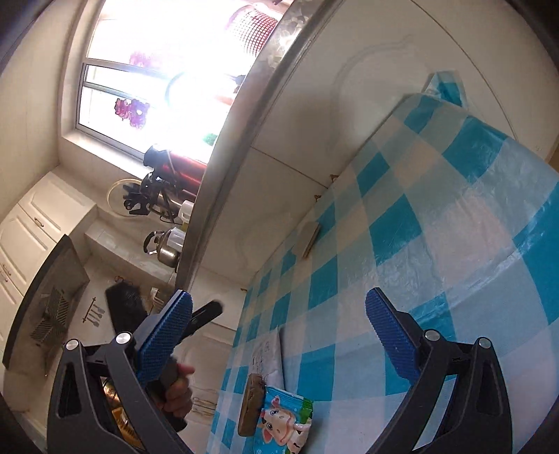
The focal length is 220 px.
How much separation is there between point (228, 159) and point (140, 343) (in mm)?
341

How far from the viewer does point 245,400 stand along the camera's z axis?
184 mm

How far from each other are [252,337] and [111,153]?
1420 millimetres

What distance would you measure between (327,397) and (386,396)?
0.205 feet

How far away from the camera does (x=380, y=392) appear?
102 mm

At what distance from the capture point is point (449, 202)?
0.410 ft

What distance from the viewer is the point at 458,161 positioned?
0.406 ft

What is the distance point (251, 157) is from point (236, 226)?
0.173m

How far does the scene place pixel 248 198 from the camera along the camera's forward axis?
431mm

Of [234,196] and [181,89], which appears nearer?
[234,196]

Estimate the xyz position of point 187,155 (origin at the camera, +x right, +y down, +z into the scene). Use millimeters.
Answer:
(-402, -327, 825)

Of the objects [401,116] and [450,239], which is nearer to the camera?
[450,239]

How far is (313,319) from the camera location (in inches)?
9.00

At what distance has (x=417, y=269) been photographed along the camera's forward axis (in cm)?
13.3

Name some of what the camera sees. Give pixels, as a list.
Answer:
- cartoon-cow packet (285,423)

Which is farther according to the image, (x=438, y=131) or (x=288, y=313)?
(x=288, y=313)

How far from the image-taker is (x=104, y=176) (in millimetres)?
1035

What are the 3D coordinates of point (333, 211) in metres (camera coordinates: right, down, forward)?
(0.080, -0.031, 0.320)
